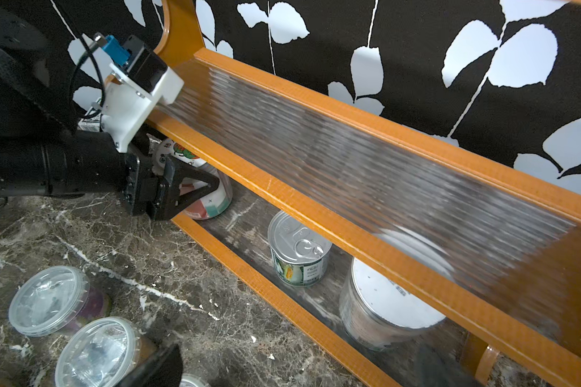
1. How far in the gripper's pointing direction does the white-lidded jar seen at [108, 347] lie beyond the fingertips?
0.095 meters
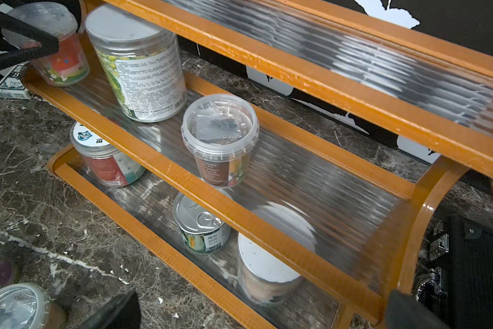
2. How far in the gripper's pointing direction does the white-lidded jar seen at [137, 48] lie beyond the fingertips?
0.196 meters
